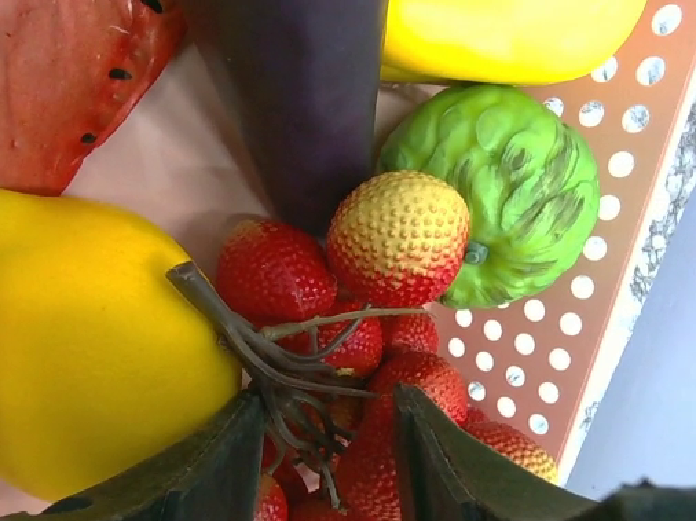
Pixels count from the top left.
1. If the dark eggplant slid steadily leftward across the picture while the yellow lemon-like fruit @ column 63, row 362 stayed put, would their side-to-side gap shrink at first?
Yes.
2. Say someone nudges the basket @ column 526, row 355 straight away from the middle of the picture. Would it slide left or right?
Right.
3. Sliding the yellow lemon-like fruit @ column 63, row 362 straight sideways in the image until it meets the dark eggplant, which direction would it travel: left or right?
Right.
